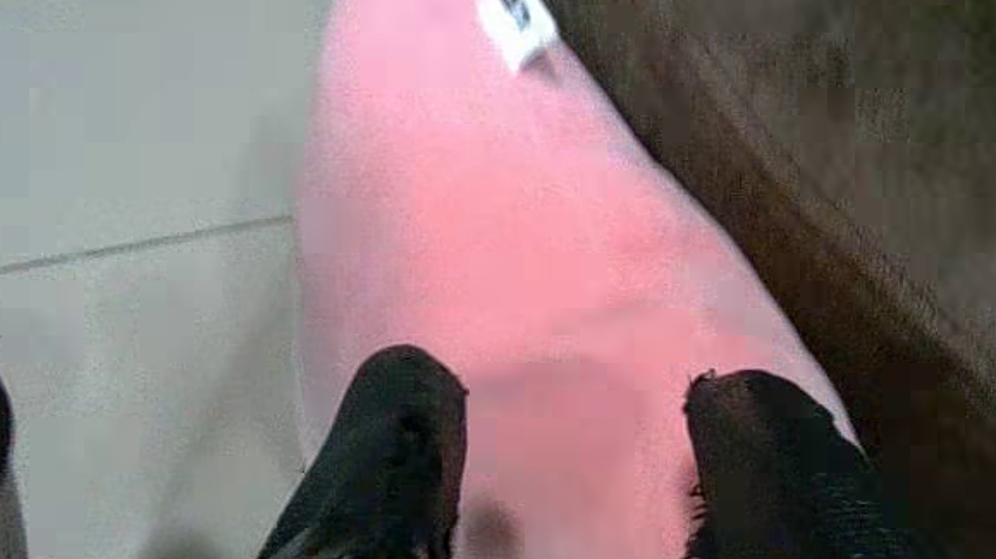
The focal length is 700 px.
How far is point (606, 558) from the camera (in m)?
0.143
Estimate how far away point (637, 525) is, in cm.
13.8
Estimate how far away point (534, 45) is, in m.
0.197
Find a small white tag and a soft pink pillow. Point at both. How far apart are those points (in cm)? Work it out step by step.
Small white tag: pixel (515, 16), depth ~ 20.0 cm
Soft pink pillow: pixel (492, 224), depth ~ 18.7 cm
Offset across the image ~ 6.2 cm
Depth offset = 20.0 - 18.7 = 1.3 cm
Total distance = sqrt(offset across the image**2 + depth offset**2) = sqrt(6.2**2 + 1.3**2) = 6.3 cm
